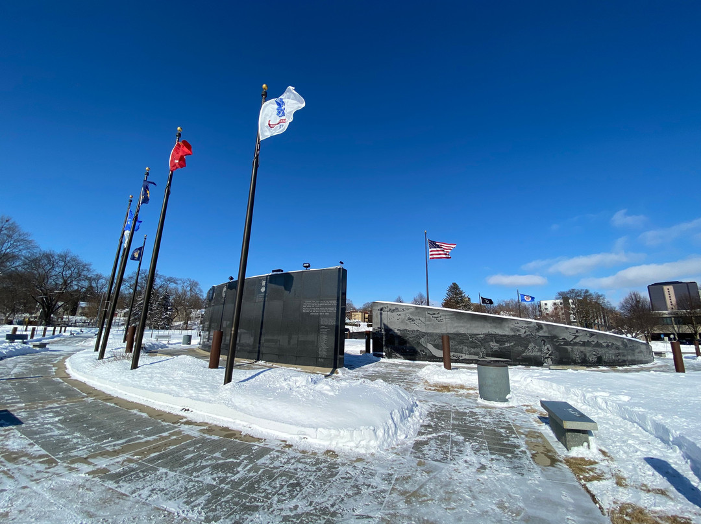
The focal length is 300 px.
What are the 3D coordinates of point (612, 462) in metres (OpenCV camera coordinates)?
(3.59, 2.74, 4.11)

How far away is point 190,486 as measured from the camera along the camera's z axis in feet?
10.7

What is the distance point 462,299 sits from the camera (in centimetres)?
4584

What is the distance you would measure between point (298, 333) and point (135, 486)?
9.86 m

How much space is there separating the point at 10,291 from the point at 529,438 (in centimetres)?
6055

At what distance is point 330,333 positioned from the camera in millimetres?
12320

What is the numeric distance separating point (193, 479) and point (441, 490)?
2.79 meters

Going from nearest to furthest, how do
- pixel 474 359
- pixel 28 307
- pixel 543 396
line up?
pixel 543 396, pixel 474 359, pixel 28 307

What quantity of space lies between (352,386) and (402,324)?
11.9 m

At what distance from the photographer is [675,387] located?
816 centimetres

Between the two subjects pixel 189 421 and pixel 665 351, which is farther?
pixel 665 351

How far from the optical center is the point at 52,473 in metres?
3.42

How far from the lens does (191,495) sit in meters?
3.07

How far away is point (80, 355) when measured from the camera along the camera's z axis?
1441 cm

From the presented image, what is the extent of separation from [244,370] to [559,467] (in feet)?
27.5

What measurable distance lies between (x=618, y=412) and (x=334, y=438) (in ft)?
19.6

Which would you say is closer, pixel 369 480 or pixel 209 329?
pixel 369 480

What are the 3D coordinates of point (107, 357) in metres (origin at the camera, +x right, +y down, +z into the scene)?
(-10.57, 4.16, 13.02)

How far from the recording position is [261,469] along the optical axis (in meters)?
3.70

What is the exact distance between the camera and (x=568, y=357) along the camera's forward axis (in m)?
15.5

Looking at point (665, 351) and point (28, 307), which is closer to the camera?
point (665, 351)

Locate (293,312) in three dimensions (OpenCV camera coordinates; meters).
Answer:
(-2.53, 2.24, 13.34)

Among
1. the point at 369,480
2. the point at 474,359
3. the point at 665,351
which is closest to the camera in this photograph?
the point at 369,480
